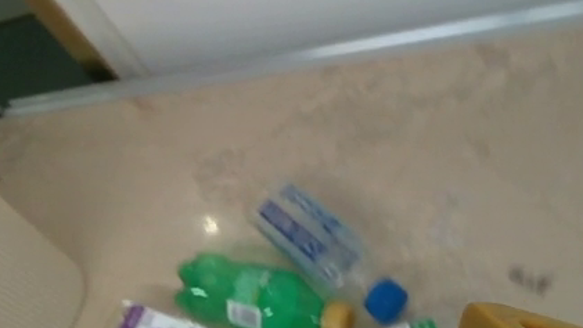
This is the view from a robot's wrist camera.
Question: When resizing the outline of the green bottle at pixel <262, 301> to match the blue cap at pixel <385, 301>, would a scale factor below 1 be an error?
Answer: No.

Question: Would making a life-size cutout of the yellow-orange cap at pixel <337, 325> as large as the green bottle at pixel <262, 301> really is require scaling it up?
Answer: Yes.

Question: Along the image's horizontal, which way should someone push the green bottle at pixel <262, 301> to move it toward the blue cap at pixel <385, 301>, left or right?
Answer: Right.

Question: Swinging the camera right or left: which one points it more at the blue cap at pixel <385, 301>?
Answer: Right.

